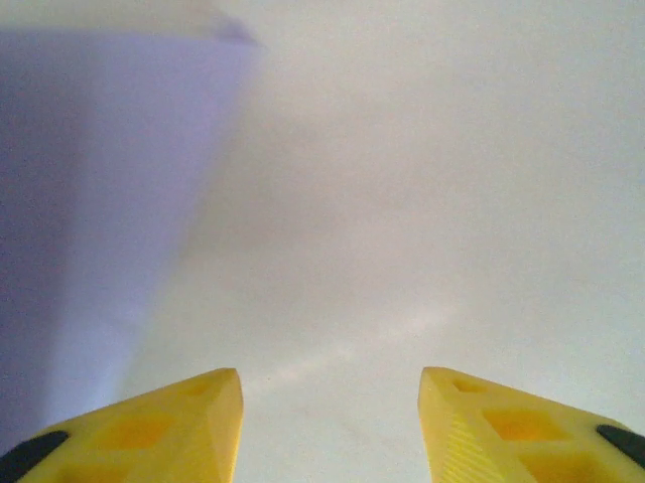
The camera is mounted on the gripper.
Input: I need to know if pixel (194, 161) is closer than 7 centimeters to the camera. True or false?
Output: false
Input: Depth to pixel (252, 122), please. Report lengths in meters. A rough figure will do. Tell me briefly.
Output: In camera coordinates, pixel (252, 122) has a depth of 0.12 meters.
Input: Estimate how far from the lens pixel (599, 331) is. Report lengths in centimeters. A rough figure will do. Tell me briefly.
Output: Along the camera's viewing axis, pixel (599, 331) is 17 centimeters out.
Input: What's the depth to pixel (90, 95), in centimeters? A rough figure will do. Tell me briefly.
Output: Relative to the camera, pixel (90, 95) sits at a depth of 11 centimeters.
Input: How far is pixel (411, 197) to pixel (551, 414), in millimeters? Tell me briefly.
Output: Straight-line distance, pixel (411, 197) to pixel (551, 414): 84 millimeters.
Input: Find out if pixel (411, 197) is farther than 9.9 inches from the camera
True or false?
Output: false
